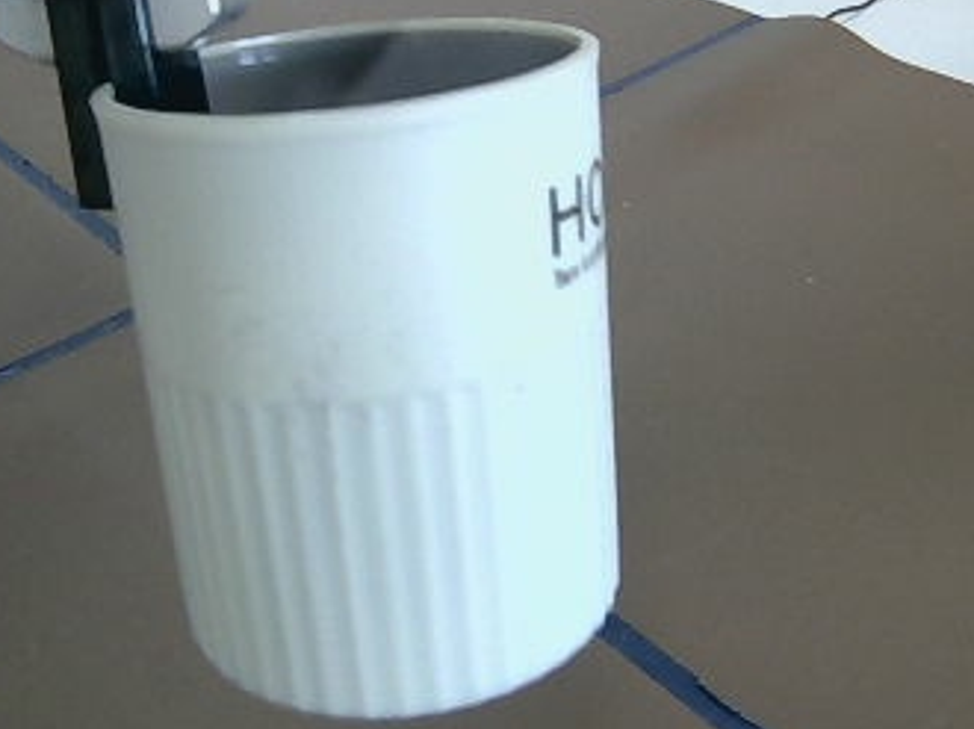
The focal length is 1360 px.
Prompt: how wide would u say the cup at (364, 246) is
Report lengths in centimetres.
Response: 8.1

